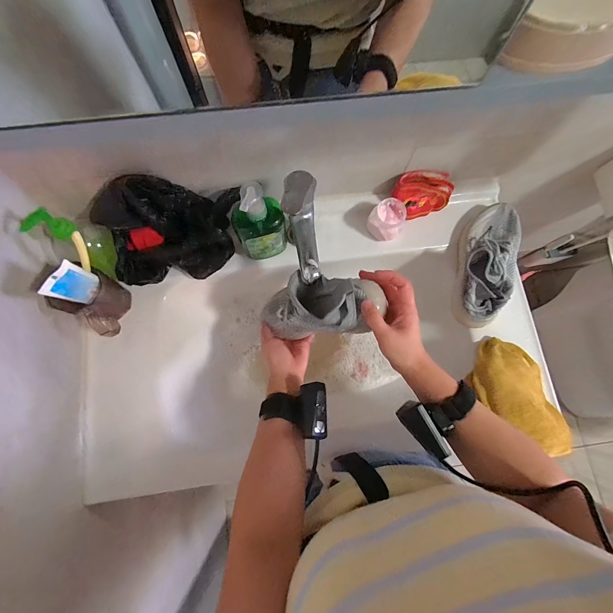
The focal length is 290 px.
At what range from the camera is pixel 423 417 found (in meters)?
0.358

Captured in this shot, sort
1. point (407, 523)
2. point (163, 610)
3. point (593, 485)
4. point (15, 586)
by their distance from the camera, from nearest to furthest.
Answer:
point (407, 523), point (15, 586), point (163, 610), point (593, 485)

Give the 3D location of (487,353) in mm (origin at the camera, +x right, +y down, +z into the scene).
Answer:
(308, 80, 500)

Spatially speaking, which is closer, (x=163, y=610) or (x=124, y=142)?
(x=124, y=142)

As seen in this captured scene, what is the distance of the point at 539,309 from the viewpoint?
124.2cm

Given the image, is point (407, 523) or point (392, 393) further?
point (392, 393)

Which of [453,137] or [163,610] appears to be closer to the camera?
[453,137]

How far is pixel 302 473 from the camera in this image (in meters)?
0.364

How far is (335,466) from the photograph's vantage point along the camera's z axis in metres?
0.429

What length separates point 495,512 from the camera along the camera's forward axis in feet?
0.726

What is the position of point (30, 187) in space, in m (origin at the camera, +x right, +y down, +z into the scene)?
(-0.393, -0.170, 0.418)

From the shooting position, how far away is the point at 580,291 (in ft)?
3.370

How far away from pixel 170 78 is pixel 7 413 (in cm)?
102.9

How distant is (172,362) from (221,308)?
14.3 centimetres

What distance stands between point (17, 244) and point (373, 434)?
0.607 m

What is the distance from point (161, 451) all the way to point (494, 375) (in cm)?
56.4

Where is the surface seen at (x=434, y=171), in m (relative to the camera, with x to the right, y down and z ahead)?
(0.225, -0.237, 0.517)

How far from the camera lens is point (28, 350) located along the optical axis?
405 mm

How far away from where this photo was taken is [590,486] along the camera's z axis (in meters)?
1.190

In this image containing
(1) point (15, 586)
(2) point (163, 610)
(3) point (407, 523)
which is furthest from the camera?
(2) point (163, 610)

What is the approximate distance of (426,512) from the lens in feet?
0.776

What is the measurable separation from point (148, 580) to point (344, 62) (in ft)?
3.392
